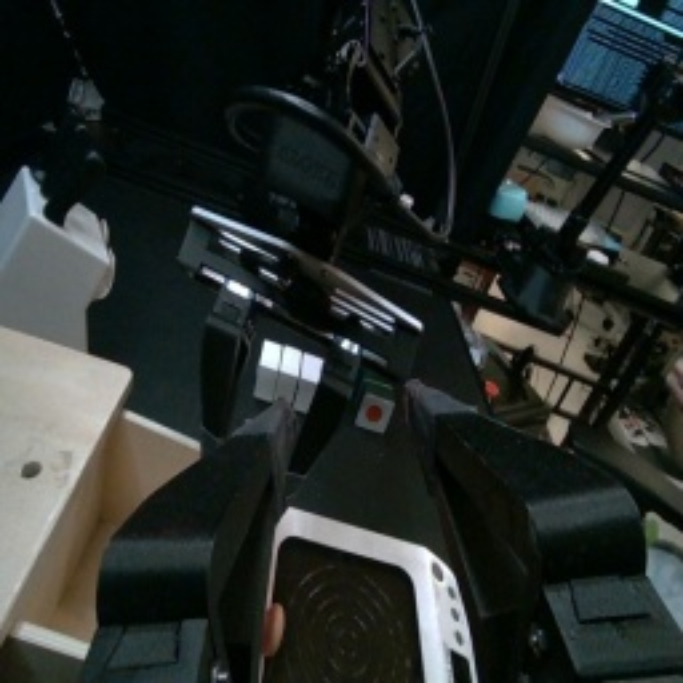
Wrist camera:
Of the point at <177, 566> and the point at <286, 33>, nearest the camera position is the point at <177, 566>.
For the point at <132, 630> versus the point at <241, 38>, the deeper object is the point at <241, 38>.
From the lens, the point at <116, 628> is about 6.9 cm away.
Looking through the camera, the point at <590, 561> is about 7.2 cm away.
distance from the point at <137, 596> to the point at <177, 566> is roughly 0.7 cm
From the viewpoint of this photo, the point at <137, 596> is 6.9 cm away.
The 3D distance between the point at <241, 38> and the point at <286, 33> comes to 7.4 cm.
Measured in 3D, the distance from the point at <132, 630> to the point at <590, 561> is 7.9 cm.
